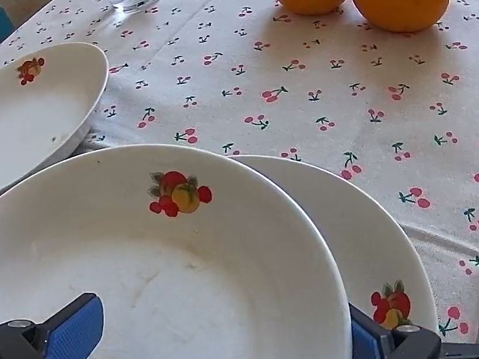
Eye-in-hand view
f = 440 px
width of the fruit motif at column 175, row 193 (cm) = 1.6
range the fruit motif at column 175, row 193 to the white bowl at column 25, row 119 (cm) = 26.0
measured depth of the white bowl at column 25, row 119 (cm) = 36.8
